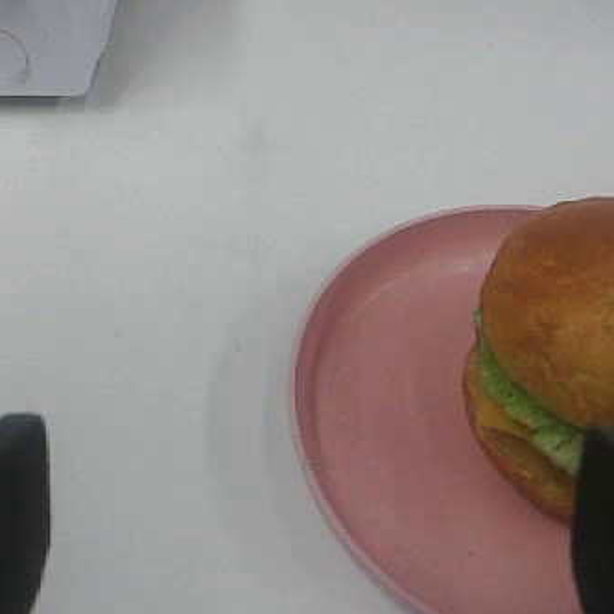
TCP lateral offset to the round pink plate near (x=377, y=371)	Right 0.030 meters
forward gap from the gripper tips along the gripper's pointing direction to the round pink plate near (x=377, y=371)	0.260 meters
